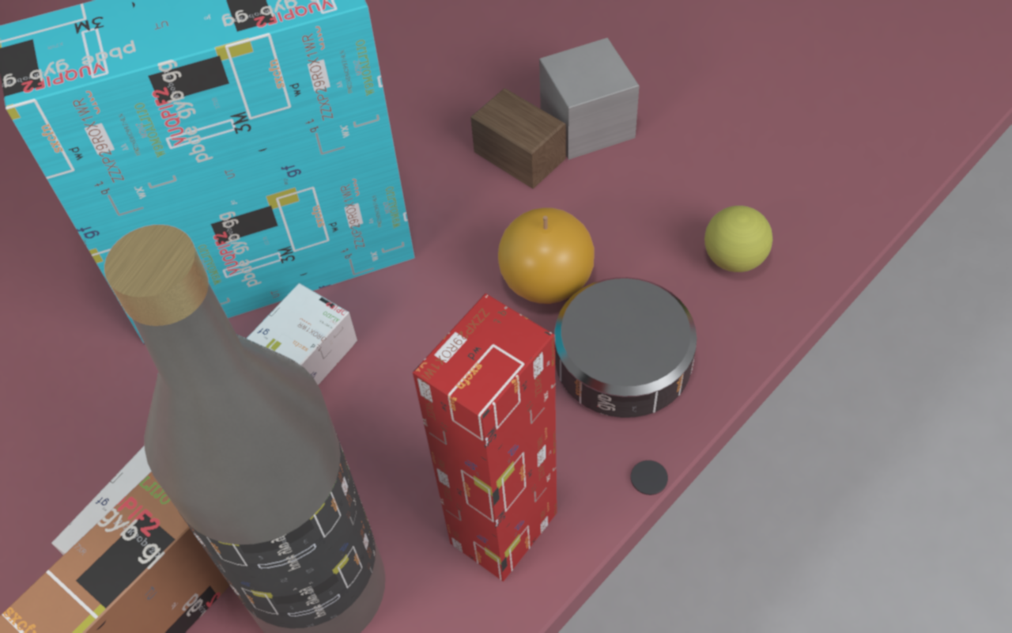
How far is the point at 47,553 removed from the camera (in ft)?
2.08

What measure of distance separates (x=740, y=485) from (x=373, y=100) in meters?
1.05

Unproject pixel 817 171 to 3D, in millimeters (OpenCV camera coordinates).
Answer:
(216, -101, 767)

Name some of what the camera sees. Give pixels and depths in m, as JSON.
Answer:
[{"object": "box", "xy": [492, 432], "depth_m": 0.474}, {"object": "ball", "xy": [738, 238], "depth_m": 0.689}]

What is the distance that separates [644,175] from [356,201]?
214 millimetres

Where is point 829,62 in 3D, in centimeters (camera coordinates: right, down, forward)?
(24.2, -19.0, 82.6)

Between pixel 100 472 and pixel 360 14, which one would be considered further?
pixel 100 472

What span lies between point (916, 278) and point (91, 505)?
4.604ft

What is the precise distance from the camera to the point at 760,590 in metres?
1.44

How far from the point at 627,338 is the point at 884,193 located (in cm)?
23.2

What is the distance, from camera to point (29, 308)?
731 mm

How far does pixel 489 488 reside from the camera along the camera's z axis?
0.51m

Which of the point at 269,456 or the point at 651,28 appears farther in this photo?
the point at 651,28

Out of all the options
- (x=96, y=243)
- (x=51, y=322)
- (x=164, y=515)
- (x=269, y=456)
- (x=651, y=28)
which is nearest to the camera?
(x=269, y=456)

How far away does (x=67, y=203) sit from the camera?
0.59m

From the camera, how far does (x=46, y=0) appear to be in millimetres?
905

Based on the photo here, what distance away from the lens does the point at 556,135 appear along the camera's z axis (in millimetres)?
752

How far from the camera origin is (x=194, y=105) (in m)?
0.57
